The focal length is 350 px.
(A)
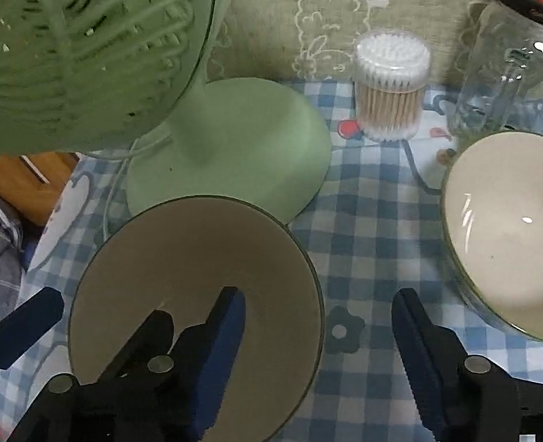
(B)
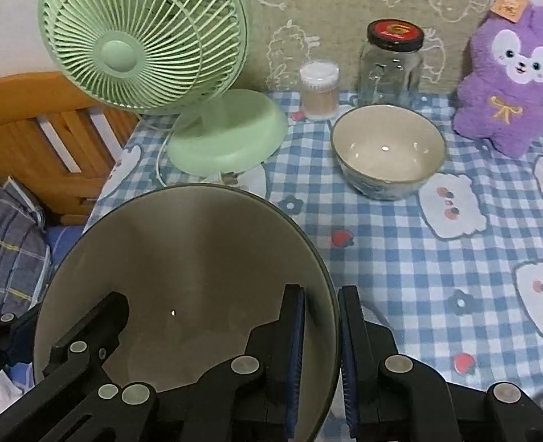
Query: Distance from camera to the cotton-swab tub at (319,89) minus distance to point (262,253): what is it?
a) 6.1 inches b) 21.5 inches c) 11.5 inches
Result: c
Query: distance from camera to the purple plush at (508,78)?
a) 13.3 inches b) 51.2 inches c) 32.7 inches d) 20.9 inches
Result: a
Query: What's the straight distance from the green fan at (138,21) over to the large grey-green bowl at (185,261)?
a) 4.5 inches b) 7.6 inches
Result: b
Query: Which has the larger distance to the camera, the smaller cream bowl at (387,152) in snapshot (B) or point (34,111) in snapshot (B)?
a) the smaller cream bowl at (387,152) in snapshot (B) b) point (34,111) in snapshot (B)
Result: b
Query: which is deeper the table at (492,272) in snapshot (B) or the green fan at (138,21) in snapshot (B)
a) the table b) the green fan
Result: a
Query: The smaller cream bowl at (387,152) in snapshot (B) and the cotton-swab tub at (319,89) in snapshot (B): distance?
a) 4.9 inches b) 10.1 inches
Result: a
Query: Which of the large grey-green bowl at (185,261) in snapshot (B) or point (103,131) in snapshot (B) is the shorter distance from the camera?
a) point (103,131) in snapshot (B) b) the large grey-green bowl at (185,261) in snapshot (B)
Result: b
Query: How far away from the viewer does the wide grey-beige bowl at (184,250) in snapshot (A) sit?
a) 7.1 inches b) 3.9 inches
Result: a
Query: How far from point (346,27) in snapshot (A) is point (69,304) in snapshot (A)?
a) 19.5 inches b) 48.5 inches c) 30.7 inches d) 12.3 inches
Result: d
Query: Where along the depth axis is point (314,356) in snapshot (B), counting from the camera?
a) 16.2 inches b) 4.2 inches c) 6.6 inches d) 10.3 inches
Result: b
